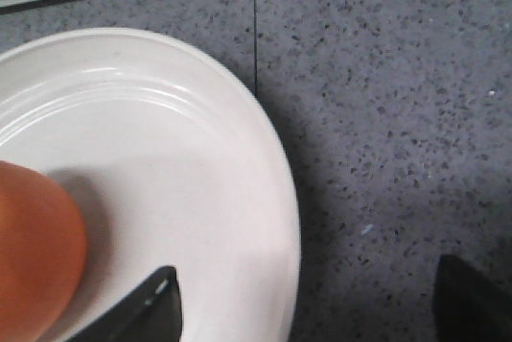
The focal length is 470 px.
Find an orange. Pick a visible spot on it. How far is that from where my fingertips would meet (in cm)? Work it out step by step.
Where the fingertips would meet: pixel (315, 296), depth ≈ 11.7 cm
Orange: pixel (43, 242), depth ≈ 15.7 cm
Ahead = object depth − fingertip depth = 15.7 − 11.7 = 4.0 cm
Right of the fingertips ≈ -8.9 cm
Down from the fingertips ≈ -0.7 cm
Straight-line distance = √(ahead² + right² + down²) = √(4.0² + (-8.9)² + (-0.7)²) = 9.8 cm
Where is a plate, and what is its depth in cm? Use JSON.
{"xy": [165, 151], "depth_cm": 19.6}
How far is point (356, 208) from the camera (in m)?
0.173
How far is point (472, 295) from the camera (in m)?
0.092
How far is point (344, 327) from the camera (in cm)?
15.8
